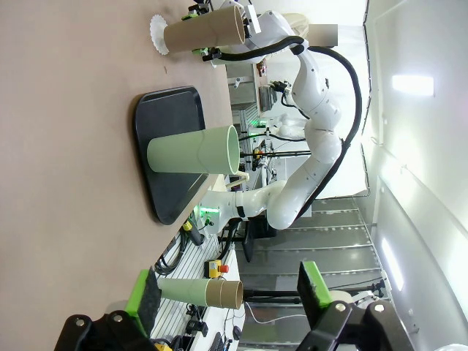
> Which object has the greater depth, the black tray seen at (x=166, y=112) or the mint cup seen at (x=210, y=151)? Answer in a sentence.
I'd go with the black tray.
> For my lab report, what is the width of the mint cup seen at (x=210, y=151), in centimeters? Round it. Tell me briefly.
Something like 7 cm.
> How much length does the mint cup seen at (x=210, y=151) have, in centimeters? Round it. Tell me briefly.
close to 17 cm
